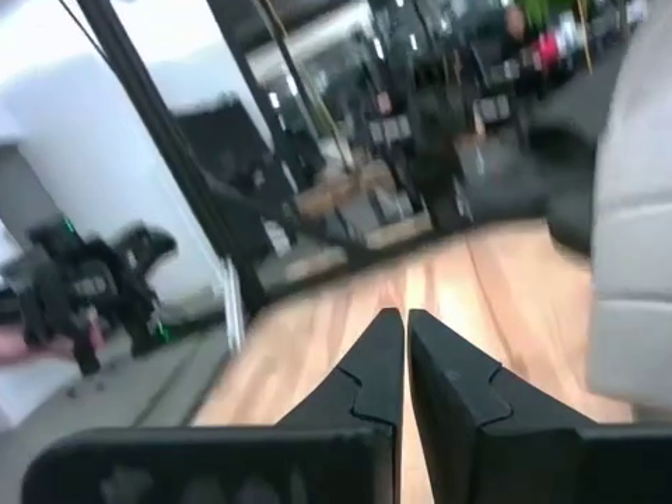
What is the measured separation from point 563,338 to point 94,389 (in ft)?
12.78

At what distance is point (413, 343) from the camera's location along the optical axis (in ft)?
0.29

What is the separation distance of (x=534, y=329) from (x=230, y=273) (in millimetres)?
526

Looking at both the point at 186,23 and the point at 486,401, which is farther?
the point at 186,23

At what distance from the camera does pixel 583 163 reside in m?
0.23

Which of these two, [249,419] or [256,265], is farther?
[256,265]

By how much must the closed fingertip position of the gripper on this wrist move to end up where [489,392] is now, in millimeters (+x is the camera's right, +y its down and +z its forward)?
(3, 3, -44)

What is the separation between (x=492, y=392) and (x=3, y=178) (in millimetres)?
5169

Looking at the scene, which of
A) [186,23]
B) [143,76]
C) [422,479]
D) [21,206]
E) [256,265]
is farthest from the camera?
[21,206]

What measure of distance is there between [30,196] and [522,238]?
487.7 cm

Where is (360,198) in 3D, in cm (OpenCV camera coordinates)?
(10.0, -21.4, 180.2)

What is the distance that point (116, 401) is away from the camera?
3200 millimetres

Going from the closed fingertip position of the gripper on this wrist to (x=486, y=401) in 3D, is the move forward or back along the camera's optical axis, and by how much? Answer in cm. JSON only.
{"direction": "back", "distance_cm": 4.6}

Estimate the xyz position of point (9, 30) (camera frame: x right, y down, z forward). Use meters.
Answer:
(-2.774, -1.892, 4.057)

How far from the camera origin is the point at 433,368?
78 millimetres

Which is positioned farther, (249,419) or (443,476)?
(249,419)

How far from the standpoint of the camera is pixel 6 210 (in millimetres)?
4163

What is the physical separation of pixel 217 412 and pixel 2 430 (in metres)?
3.91

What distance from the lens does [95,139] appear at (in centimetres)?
423.3

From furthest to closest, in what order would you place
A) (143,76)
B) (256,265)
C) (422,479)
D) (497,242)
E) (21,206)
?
(21,206), (256,265), (143,76), (497,242), (422,479)

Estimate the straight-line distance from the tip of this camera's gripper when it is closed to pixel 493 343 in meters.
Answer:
0.36

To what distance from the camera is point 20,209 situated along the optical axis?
14.016 ft

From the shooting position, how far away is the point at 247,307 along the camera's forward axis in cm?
82.3

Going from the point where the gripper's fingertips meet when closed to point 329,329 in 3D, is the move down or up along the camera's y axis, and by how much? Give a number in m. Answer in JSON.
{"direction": "down", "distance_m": 0.090}

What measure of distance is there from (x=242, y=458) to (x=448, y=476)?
0.05 m

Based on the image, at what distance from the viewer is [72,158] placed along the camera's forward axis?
4.32 m

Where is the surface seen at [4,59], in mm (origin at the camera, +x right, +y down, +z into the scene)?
(-2858, -1670, 4131)
